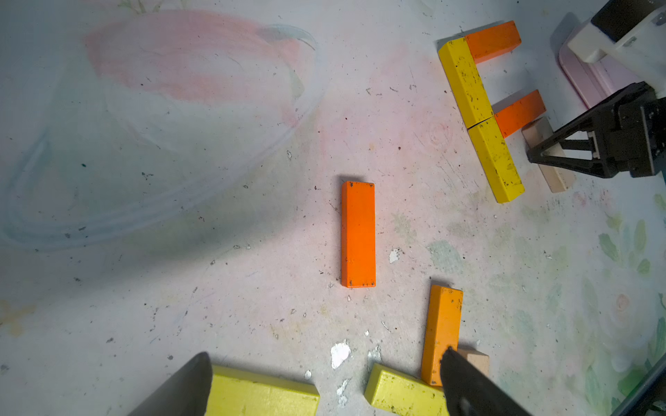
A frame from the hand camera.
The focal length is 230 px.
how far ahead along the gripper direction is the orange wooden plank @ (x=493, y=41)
27 cm
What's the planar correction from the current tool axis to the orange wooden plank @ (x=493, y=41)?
19 cm to the right; 14 cm up
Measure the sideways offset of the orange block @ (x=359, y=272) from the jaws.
3 cm to the right
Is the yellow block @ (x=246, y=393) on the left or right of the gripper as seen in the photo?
left
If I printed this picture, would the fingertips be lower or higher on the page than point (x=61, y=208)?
lower
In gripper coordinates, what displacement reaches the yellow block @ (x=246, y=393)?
6 cm to the left; 10 cm down; 4 cm forward
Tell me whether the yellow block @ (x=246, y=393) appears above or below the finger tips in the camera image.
below
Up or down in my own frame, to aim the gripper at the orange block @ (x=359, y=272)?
down
